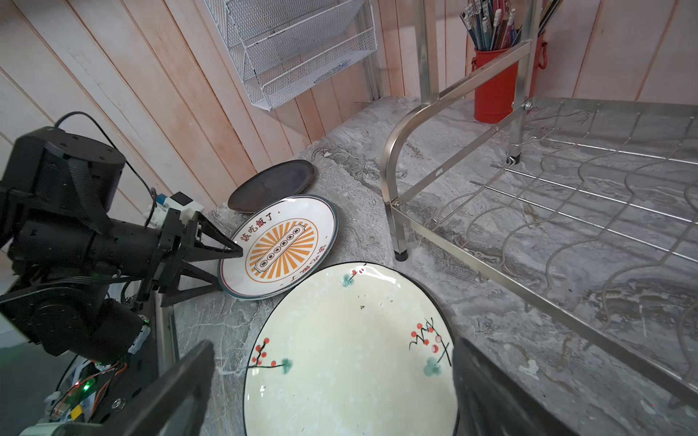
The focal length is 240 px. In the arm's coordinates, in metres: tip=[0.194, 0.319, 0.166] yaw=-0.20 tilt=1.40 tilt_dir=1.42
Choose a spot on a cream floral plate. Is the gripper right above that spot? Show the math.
Cream floral plate: at (347, 351)
Going straight down, the gripper lands: below the picture
Offset right in the picture ≈ -0.030 m
Offset up in the picture ≈ 0.069 m
Picture right, in the arm's axes = (cos(yaw), sin(yaw)) = (cos(-0.20), sin(-0.20)) = (0.980, -0.199)
Picture up, in the arm's axes = (-sin(yaw), cos(yaw)) = (0.199, 0.980)
Move = offset right × picture right + offset up × picture up = -0.030 × (0.980, -0.199) + 0.069 × (0.199, 0.980) = (-0.016, 0.074) m
Target = tip + move = (0.194, 0.319) + (-0.016, 0.074) = (0.178, 0.393) m
Distance to move = √((-0.016)² + 0.074²) = 0.076 m
Lined up (within 0.02 m)? 0.076 ≥ 0.02, so no
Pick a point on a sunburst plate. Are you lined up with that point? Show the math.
Sunburst plate: at (282, 249)
Going straight down, the gripper lands: below the picture
Offset right in the picture ≈ -0.127 m
Offset up in the picture ≈ 0.233 m
Picture right, in the arm's axes = (cos(yaw), sin(yaw)) = (cos(-0.20), sin(-0.20)) = (0.980, -0.199)
Picture up, in the arm's axes = (-sin(yaw), cos(yaw)) = (0.199, 0.980)
Move = offset right × picture right + offset up × picture up = -0.127 × (0.980, -0.199) + 0.233 × (0.199, 0.980) = (-0.078, 0.254) m
Target = tip + move = (0.194, 0.319) + (-0.078, 0.254) = (0.116, 0.573) m
Distance to move = √((-0.078)² + 0.254²) = 0.266 m
Lined up (within 0.02 m)? 0.266 ≥ 0.02, so no
